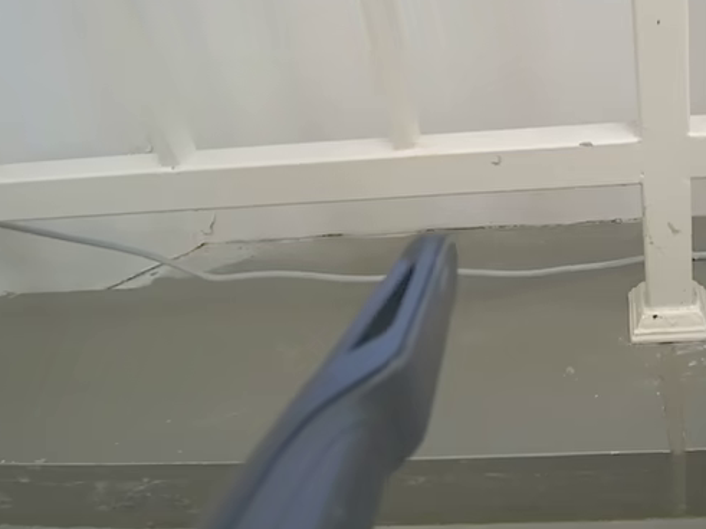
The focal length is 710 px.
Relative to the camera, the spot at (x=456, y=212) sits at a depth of 33.5 inches.
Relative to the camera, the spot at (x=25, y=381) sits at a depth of 30.9 inches.
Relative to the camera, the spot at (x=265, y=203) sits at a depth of 24.8 inches.
